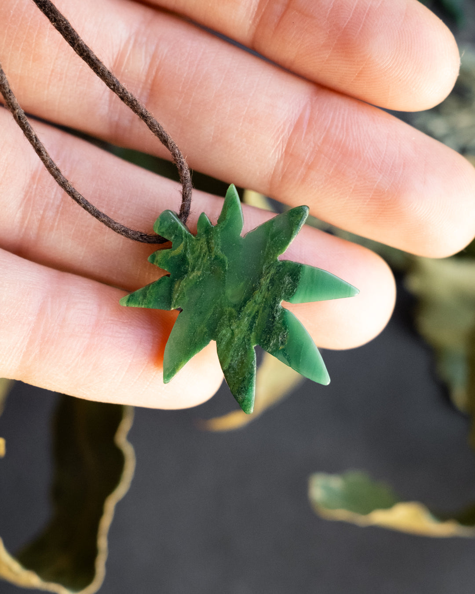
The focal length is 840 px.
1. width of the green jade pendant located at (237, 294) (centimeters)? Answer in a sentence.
To grasp the green jade pendant located at (237, 294), the gripper must open about 3.6 centimeters.
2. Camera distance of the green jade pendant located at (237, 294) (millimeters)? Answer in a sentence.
The distance between the lens and the green jade pendant located at (237, 294) is 132 millimeters.
